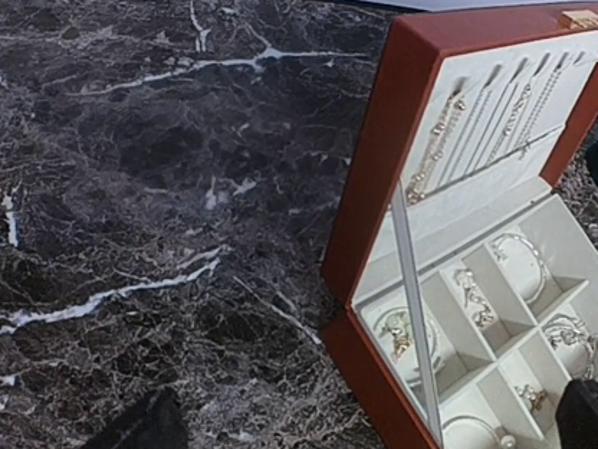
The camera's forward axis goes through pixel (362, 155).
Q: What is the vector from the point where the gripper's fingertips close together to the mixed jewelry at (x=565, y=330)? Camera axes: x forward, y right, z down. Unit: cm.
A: [30.1, 17.7, 10.0]
